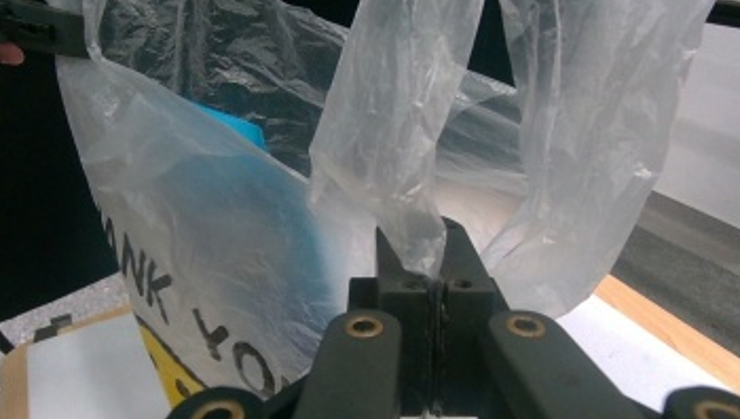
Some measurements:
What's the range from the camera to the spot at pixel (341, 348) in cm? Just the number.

6.6

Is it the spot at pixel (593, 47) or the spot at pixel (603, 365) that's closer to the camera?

spot at pixel (593, 47)

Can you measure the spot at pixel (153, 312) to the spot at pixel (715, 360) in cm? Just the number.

47.7

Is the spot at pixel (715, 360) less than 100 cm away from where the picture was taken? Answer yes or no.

yes

